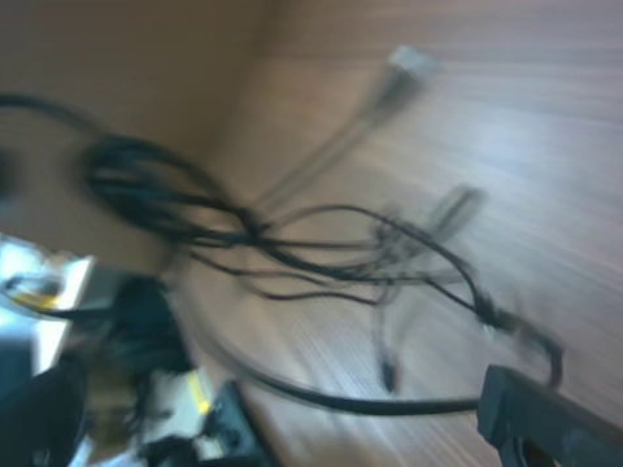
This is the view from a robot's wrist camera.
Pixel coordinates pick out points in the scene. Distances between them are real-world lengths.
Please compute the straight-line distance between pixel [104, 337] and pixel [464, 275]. Around 90.1 inches, point to point.
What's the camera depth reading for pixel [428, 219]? The camera is 16.3 inches from pixel [428, 219].
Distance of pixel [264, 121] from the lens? Looks like 27.3 inches.
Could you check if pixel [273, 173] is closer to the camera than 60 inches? yes
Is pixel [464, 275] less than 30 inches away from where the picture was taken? yes
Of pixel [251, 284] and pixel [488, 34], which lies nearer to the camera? The nearer one is pixel [488, 34].
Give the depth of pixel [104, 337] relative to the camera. 87.1 inches from the camera.
